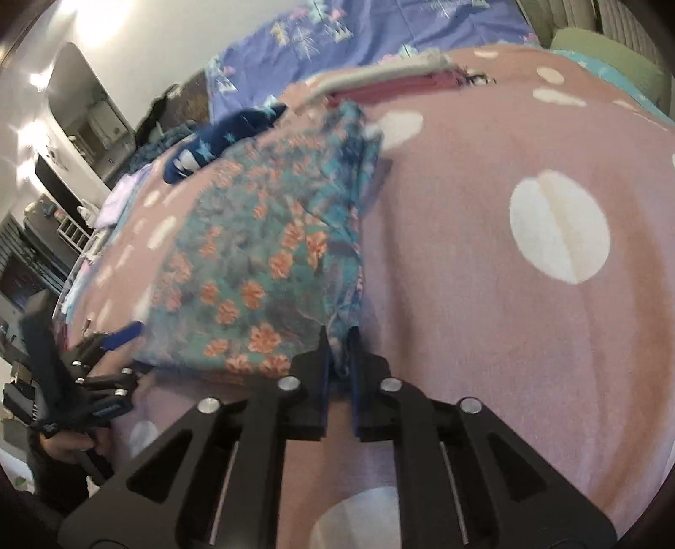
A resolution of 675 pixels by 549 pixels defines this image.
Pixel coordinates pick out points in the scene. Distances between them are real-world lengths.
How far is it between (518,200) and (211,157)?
0.602 metres

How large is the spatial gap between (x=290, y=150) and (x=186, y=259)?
17.1 centimetres

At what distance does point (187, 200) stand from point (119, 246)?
42.1 centimetres

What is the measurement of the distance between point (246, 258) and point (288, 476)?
0.146m

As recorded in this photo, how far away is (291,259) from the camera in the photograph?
0.536 feet

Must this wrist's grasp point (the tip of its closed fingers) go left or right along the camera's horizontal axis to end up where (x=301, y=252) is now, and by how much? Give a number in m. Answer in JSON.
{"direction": "left", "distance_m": 0.024}

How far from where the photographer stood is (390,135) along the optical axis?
0.236 metres

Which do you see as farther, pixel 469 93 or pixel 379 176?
pixel 469 93

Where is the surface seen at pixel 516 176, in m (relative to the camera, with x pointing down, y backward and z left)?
(-0.065, -0.145, -0.128)

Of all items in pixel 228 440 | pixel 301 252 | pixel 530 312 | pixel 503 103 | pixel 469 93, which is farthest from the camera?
pixel 469 93

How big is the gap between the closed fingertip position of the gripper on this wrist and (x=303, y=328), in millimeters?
22

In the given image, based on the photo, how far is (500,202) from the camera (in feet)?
0.465

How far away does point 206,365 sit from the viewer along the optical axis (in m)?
0.141

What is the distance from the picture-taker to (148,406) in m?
0.161

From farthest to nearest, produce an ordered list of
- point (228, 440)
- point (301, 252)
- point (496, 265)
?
point (301, 252) → point (496, 265) → point (228, 440)

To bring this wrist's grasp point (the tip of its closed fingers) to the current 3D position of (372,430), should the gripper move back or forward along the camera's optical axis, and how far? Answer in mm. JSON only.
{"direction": "back", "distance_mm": 63}

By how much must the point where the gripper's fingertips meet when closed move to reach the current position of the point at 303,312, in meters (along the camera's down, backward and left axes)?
(-0.011, -0.014, 0.020)

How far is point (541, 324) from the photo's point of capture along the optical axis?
9.8 cm

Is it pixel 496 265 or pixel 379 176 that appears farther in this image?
pixel 379 176

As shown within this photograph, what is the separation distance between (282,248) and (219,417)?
125 mm

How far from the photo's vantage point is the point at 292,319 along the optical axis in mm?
144

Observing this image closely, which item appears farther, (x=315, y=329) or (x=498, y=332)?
(x=315, y=329)

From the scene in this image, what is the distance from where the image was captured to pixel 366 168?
186 millimetres

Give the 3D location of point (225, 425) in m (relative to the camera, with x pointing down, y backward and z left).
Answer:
(0.049, -0.064, 0.034)

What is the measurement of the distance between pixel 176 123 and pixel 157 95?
16.40 inches

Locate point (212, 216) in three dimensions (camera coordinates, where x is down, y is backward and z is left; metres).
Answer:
(-0.052, -0.238, 0.126)

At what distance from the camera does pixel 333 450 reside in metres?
0.104
